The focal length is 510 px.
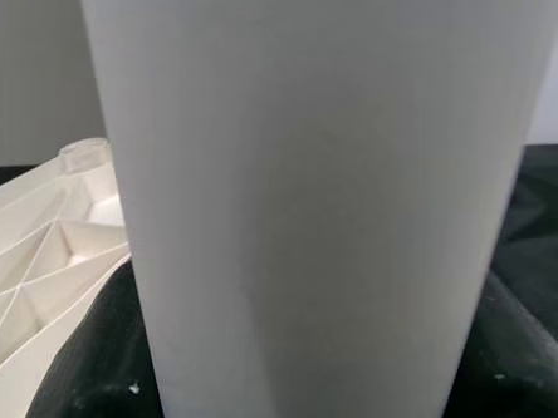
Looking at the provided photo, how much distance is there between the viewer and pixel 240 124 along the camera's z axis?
51mm

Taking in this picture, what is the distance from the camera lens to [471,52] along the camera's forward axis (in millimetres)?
51

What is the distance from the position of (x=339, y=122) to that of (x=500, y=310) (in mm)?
33

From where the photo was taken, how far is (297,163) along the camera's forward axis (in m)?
0.05

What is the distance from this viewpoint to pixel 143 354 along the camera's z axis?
0.198ft

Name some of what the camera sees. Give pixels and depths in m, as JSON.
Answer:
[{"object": "leg", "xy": [324, 193], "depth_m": 0.054}]

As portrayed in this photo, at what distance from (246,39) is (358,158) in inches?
0.64

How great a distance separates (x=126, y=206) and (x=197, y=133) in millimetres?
13

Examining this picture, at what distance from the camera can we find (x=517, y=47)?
5.3 cm

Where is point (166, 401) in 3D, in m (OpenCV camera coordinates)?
(-0.014, 0.023, 0.060)

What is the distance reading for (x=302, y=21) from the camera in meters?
0.05

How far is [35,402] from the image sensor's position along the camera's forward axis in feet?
0.19

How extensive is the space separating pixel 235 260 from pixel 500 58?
0.03 m

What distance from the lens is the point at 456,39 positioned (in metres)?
0.05

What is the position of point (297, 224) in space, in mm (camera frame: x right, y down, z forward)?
(2, 2, 55)
